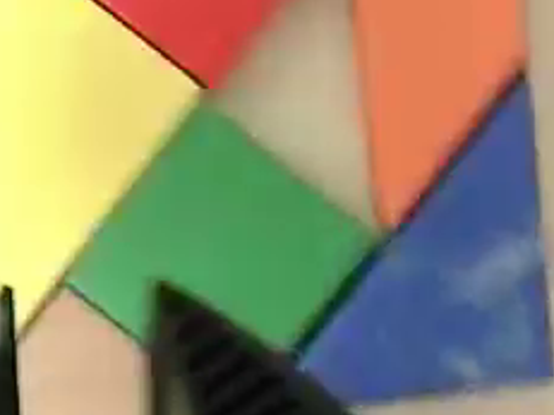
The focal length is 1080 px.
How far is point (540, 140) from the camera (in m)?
0.173
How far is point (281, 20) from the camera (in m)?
0.173
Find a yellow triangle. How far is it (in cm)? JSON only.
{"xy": [22, 106], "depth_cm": 16.6}
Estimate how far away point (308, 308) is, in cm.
17.3
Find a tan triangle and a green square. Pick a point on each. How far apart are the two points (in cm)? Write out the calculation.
Tan triangle: at (293, 89), depth ≈ 17.5 cm
Green square: at (214, 221), depth ≈ 17.0 cm
Offset in the image plane ≈ 2.5 cm
Depth offset = 17.5 - 17.0 = 0.5 cm
Distance = √(offset in the image plane² + depth offset²) = √(2.5² + 0.5²) = 2.5 cm
